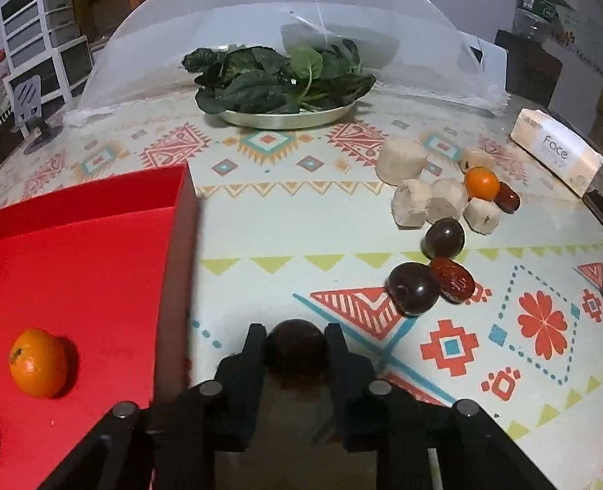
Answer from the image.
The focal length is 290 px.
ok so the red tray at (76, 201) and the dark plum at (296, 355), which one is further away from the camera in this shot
The red tray
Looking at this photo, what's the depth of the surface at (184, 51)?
380 millimetres
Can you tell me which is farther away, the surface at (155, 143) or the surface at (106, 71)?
The surface at (106, 71)
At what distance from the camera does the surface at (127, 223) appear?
181 millimetres
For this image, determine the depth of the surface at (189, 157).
242 millimetres
